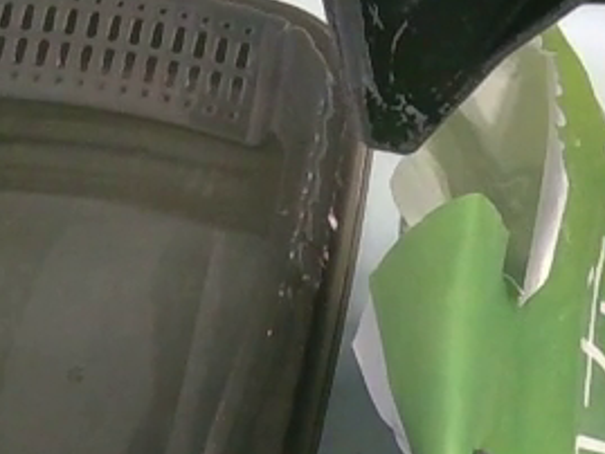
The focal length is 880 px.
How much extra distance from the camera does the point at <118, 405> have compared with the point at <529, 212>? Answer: ~25.5cm.
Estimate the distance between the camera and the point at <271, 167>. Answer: ~40.2cm.
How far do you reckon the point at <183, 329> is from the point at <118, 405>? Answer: ~4.8cm.
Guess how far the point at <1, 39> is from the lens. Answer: ~43.8cm.
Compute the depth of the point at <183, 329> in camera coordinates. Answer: ~44.3cm.
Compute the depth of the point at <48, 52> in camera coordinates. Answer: ~43.2cm.
